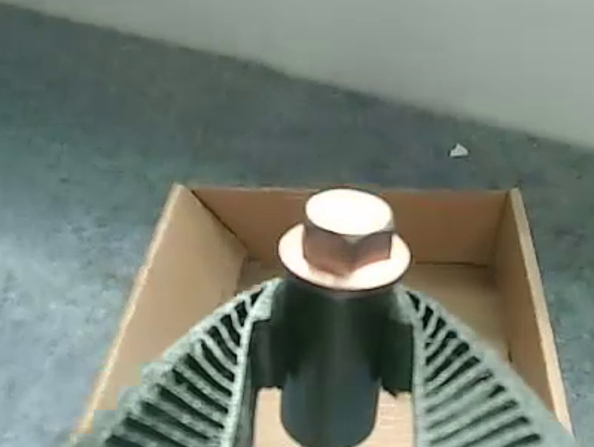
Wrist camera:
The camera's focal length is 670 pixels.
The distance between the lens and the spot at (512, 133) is 0.393 metres.
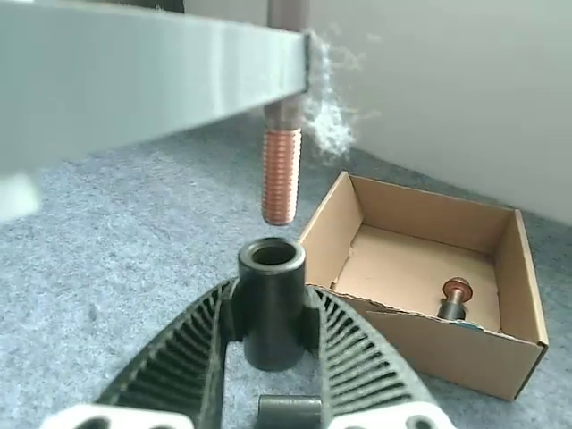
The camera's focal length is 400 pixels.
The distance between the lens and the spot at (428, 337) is 0.235 metres.
